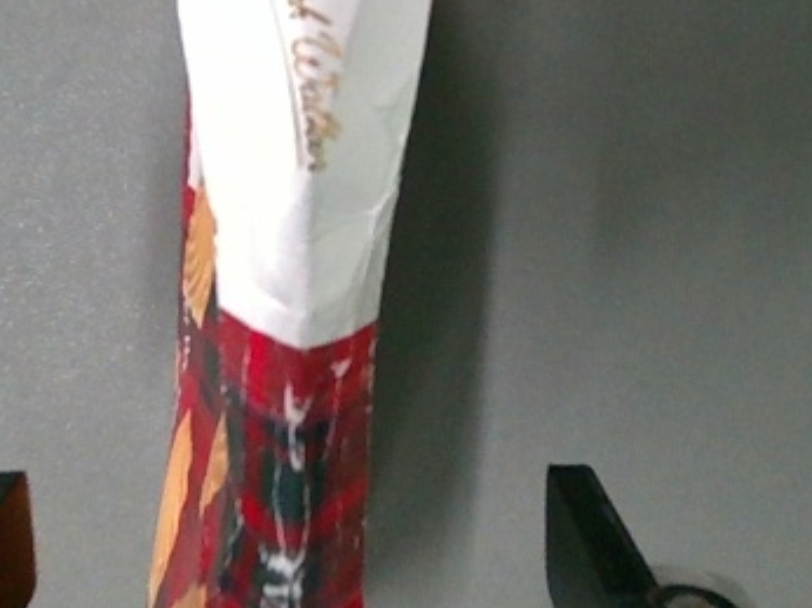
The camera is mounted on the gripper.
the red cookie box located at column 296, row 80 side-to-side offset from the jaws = right: 0.6 centimetres
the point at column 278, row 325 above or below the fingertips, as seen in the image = above
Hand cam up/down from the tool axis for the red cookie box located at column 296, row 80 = up
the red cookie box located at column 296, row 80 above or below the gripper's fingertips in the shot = above
